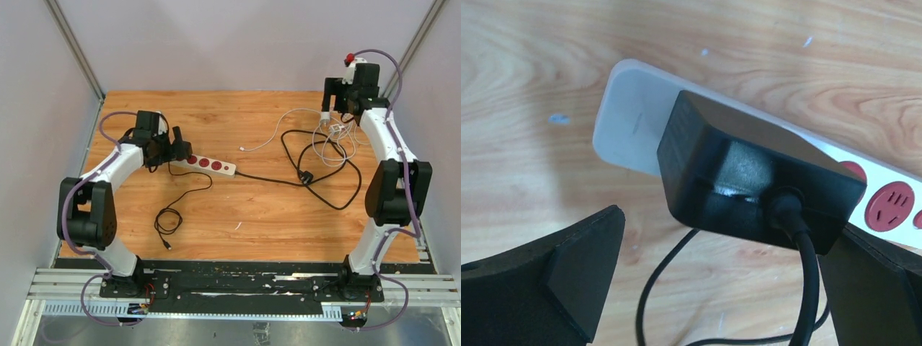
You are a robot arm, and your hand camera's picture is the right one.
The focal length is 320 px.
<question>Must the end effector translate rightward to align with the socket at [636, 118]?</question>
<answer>no</answer>
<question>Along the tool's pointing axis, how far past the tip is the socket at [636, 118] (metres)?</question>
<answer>Roughly 0.027 m.</answer>
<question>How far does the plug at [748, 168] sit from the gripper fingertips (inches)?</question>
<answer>The gap is 2.3 in.</answer>
